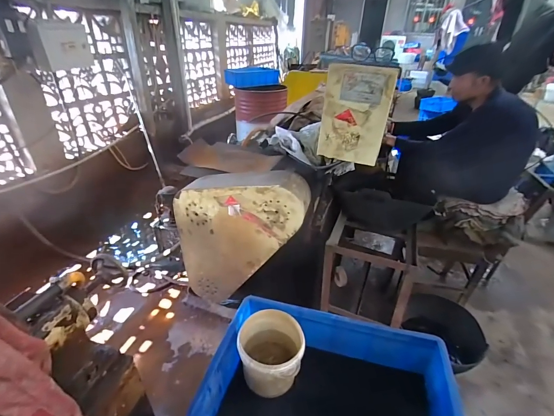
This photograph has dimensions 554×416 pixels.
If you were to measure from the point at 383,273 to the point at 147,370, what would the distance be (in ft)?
4.448

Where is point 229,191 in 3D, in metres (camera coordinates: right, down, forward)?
(-0.192, -0.066, 1.188)

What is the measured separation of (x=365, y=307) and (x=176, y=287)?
120.6 cm

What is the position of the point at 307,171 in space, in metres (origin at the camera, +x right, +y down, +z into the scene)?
(0.121, -0.145, 1.181)

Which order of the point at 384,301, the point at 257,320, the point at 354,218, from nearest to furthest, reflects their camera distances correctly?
the point at 257,320 → the point at 354,218 → the point at 384,301

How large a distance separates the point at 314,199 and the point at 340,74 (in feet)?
1.704

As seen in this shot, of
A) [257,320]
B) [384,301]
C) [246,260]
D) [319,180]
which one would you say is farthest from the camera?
[384,301]

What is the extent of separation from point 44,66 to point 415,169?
2680mm

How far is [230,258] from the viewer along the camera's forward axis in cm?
137.2

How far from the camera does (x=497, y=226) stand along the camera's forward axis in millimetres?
1385

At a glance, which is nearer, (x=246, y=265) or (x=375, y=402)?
(x=375, y=402)

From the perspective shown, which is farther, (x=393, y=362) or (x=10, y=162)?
(x=10, y=162)

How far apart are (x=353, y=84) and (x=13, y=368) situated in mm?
997

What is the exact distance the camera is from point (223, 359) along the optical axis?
0.692m

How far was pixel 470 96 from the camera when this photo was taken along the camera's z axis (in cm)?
129.0

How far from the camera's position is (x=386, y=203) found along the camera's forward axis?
1.373 m

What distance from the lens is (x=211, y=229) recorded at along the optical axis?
1294mm

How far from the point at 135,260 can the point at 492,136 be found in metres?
2.175

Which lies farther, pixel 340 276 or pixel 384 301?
pixel 384 301

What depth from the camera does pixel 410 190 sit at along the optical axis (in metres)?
1.579

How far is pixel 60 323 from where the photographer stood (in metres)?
0.627

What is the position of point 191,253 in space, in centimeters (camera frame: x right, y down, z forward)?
(-41.7, 22.0, 141.5)

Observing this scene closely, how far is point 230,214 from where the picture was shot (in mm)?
1221
